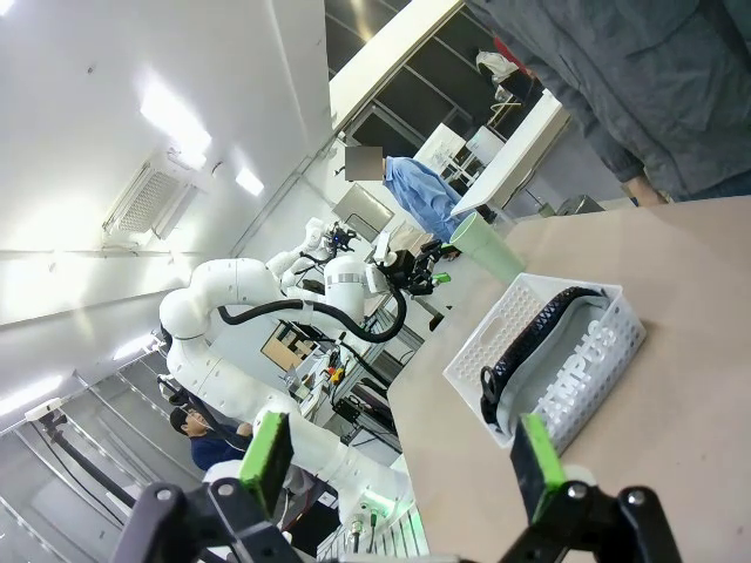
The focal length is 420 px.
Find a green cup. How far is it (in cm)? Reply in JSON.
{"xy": [475, 237], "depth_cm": 85.0}
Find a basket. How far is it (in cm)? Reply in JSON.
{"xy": [577, 378], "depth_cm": 41.3}
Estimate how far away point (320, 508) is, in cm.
204.3
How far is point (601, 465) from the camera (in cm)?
35.5
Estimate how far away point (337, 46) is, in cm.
499.6
